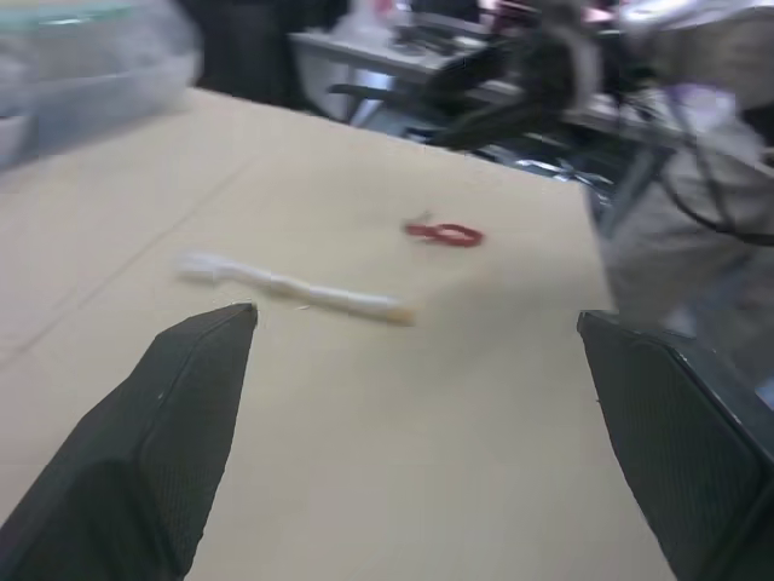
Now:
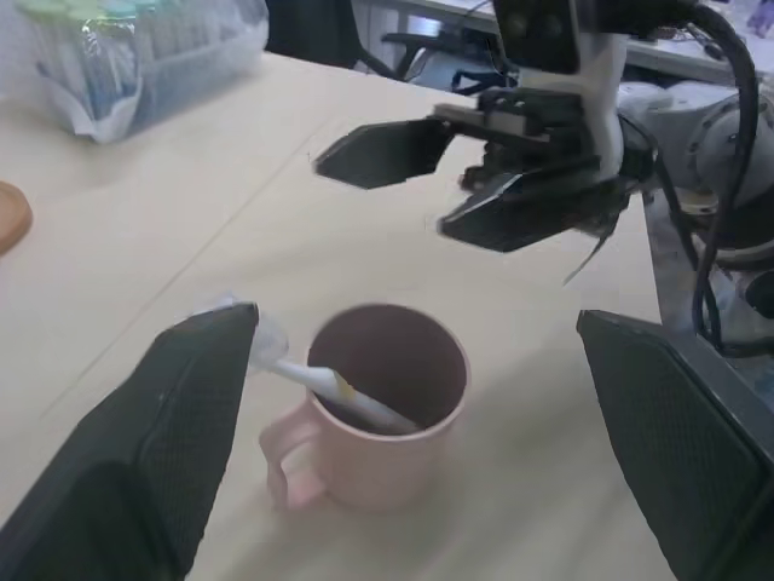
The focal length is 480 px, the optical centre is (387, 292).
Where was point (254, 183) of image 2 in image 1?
[161, 222]
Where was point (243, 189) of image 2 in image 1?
[146, 228]
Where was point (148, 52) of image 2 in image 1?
[42, 71]
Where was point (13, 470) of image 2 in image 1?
out of view
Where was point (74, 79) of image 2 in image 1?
out of view
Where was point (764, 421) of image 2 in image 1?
on the gripper
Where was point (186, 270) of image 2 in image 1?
[55, 323]
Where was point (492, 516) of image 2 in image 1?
out of view
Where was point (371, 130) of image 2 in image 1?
moved
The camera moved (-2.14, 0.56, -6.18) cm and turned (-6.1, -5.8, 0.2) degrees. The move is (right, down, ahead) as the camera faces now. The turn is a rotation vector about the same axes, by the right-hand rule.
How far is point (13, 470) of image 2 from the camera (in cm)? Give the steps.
In image 1: out of view, so can't triangulate
Estimated depth: about 27.4 cm
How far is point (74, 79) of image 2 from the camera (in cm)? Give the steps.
In image 1: out of view, so can't triangulate
Estimated depth: about 49.8 cm
